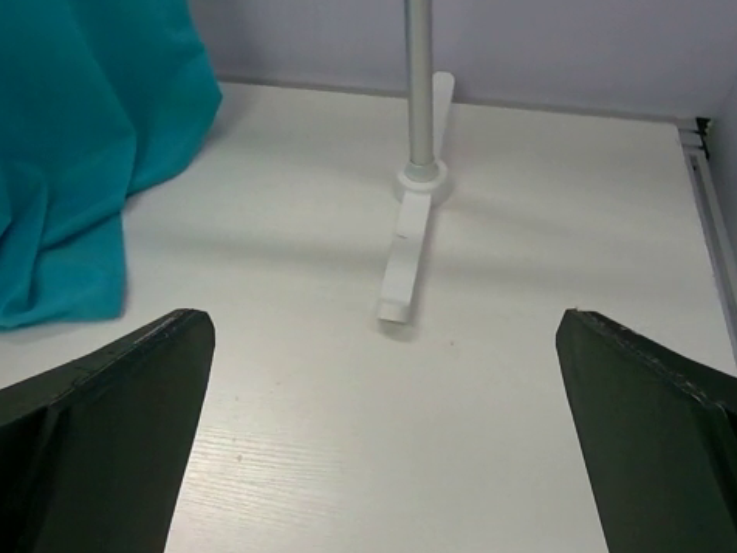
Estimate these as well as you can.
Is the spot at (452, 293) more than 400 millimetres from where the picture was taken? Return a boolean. true
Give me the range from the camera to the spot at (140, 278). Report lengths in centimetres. I'd say 59.4 centimetres.
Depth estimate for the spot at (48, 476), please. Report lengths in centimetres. Close to 8.3 centimetres.
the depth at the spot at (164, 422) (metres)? Approximately 0.124 metres.
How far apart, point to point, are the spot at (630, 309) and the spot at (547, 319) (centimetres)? Roughly 8.0 centimetres.
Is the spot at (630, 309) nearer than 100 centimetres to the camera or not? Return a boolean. true
